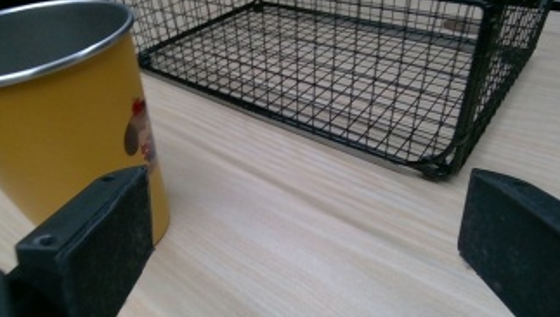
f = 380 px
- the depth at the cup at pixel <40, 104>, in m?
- 0.120 m
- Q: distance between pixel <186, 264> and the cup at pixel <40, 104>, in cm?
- 10.5 cm
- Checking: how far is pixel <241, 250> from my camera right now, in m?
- 0.196 m
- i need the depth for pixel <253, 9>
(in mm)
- 483 mm
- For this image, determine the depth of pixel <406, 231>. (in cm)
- 20.1 cm
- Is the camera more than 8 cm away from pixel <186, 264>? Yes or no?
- Yes
